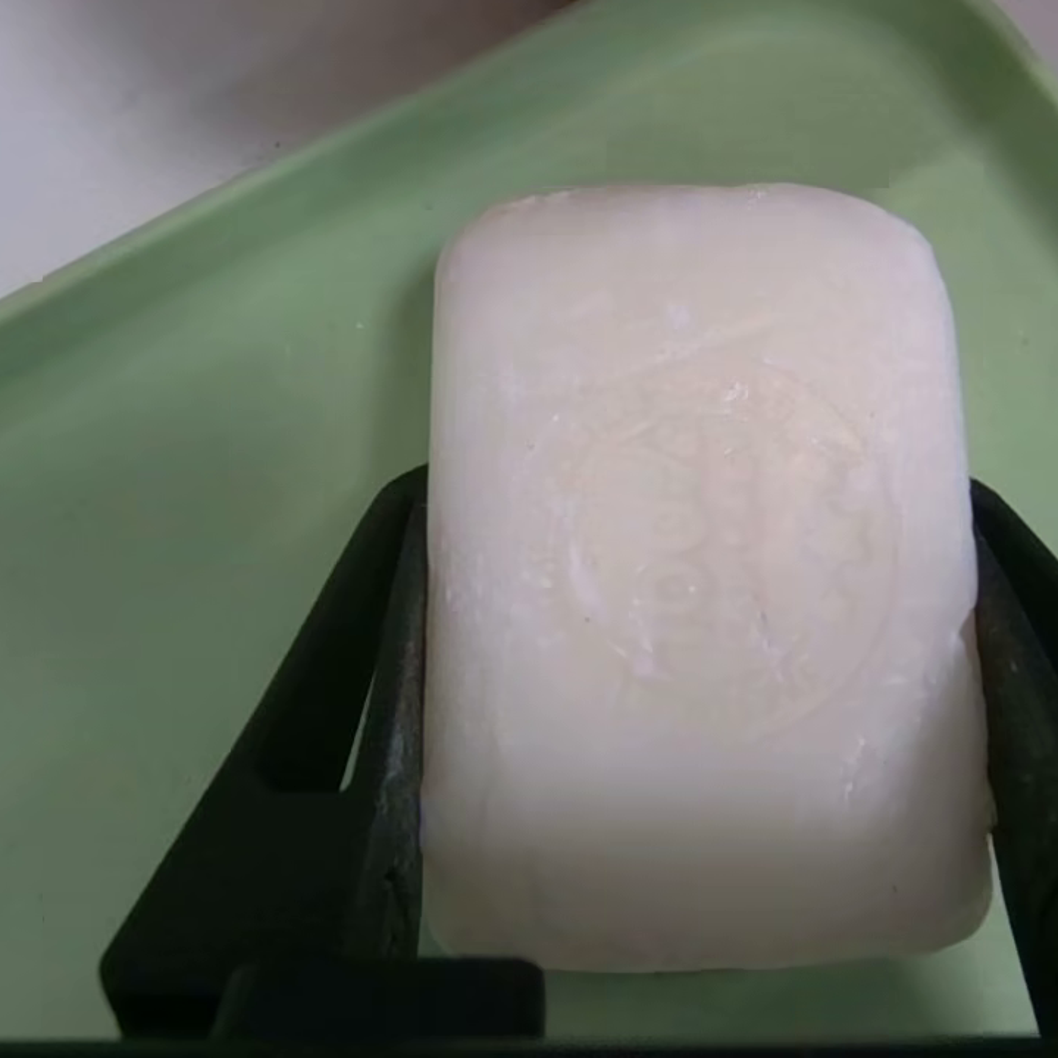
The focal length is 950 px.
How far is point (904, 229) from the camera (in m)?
0.114
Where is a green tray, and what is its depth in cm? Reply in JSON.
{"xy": [2, 553], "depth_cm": 12.7}
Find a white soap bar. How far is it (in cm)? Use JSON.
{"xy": [707, 798], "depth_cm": 9.4}
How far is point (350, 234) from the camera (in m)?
0.136
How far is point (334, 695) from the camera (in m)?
0.091
